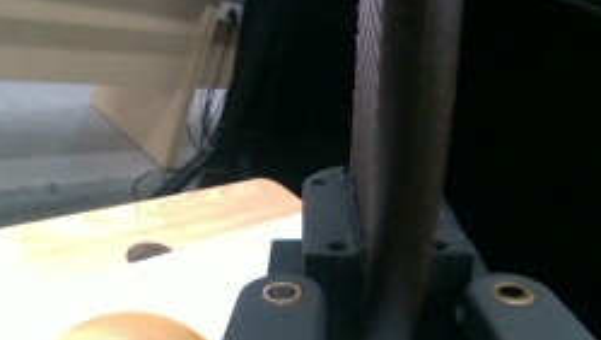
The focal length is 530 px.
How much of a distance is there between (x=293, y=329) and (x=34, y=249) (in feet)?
1.41

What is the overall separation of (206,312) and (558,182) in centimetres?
93.1

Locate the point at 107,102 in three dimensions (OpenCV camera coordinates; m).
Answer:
(-0.777, -0.270, 2.151)

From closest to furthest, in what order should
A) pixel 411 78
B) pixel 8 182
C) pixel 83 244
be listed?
pixel 411 78 → pixel 83 244 → pixel 8 182

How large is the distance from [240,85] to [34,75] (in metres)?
0.58

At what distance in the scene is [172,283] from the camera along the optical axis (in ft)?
1.41

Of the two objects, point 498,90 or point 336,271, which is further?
point 498,90

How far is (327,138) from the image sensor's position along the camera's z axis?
1456 mm

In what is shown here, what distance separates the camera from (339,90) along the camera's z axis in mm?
1411

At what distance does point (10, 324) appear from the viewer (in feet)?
1.11

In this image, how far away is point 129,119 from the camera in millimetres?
2086

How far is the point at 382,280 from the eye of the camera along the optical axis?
0.246 feet

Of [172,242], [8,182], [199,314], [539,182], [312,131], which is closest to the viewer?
[199,314]

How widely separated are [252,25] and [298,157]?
38.7 centimetres

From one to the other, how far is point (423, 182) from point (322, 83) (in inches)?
54.73

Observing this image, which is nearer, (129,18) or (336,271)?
(336,271)

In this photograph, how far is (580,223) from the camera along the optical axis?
1.08 meters

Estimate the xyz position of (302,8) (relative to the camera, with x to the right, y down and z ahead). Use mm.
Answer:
(8, -429, 1428)

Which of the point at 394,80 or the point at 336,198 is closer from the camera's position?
the point at 394,80

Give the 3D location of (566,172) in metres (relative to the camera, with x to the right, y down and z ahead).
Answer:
(0.559, 0.005, 1.087)

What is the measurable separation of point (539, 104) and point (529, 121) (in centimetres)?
4.0

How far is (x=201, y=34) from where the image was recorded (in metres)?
1.82

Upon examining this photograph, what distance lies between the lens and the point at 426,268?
7.4cm
